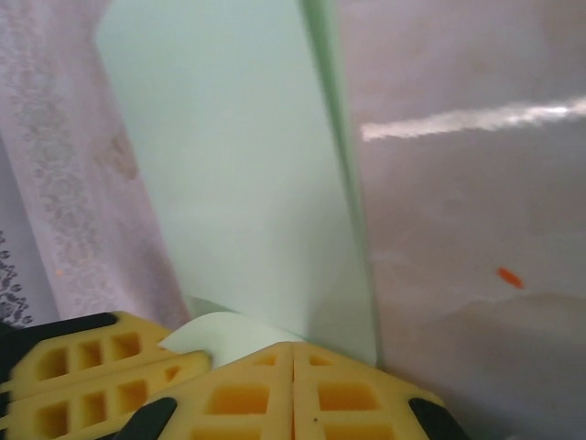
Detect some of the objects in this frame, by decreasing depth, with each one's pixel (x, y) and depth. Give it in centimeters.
1. light green paper: [224, 111]; 9.6 cm
2. small orange piece: [507, 276]; 5.5 cm

